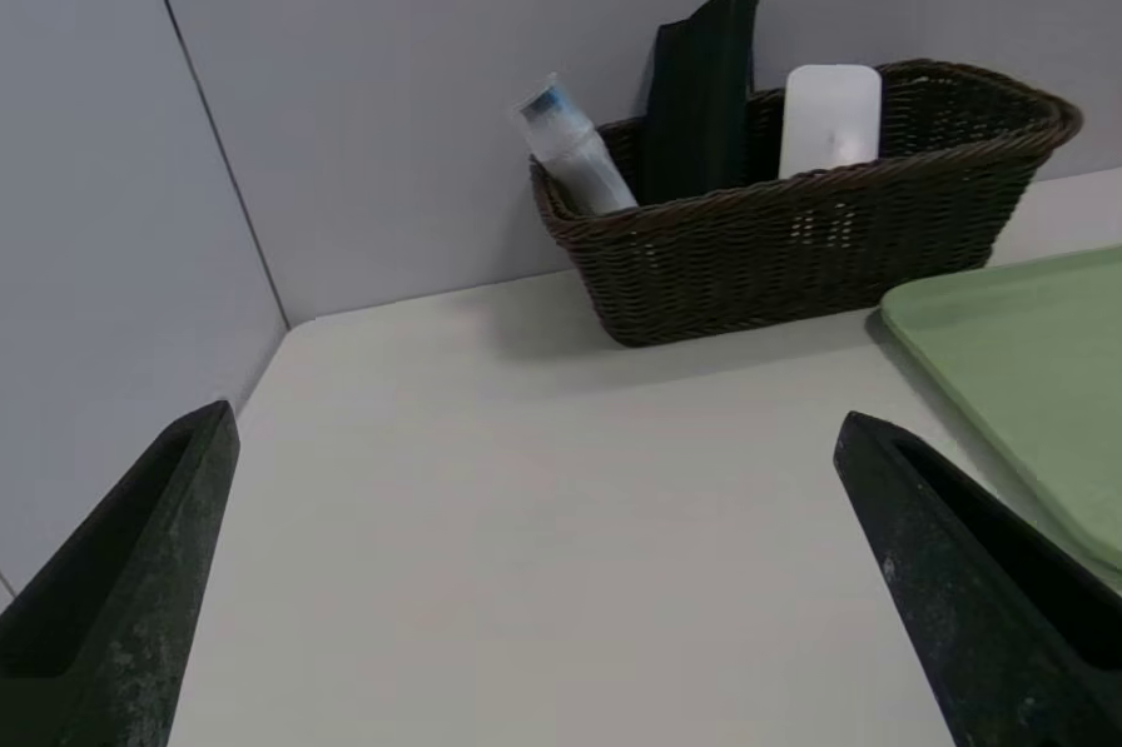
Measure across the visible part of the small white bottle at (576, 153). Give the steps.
Physical size ≈ 3.7 cm
Edge pixels: (551, 173), (599, 136)
Size in pixels = √((599 - 551)² + (173 - 136)²) = 61 px
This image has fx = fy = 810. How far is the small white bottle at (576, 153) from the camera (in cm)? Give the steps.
Distance = focal length × physical size / size in pixels = 810 × 3.7 / 61 = 49.1 cm
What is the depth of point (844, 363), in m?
0.457
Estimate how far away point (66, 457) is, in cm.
39.5
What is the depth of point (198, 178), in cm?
58.1
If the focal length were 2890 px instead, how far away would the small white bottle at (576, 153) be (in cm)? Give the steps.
Distance = focal length × physical size / size in pixels = 2890 × 3.7 / 61 = 175.3 cm
